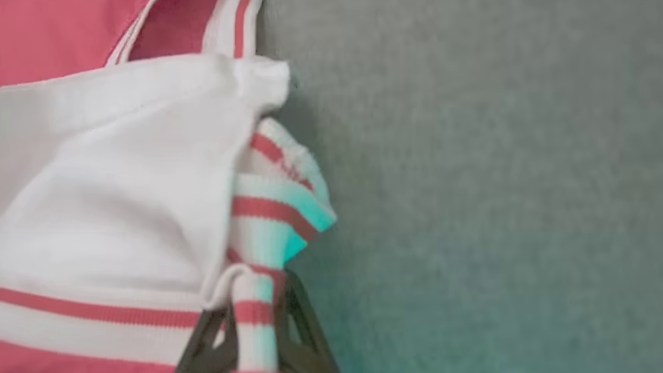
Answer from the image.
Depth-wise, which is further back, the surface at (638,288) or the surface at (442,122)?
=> surface at (442,122)
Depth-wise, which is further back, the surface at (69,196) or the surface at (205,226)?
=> surface at (69,196)
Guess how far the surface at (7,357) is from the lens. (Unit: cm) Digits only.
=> 12
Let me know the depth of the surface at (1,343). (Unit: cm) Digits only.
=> 12
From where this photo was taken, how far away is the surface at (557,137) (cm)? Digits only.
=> 14
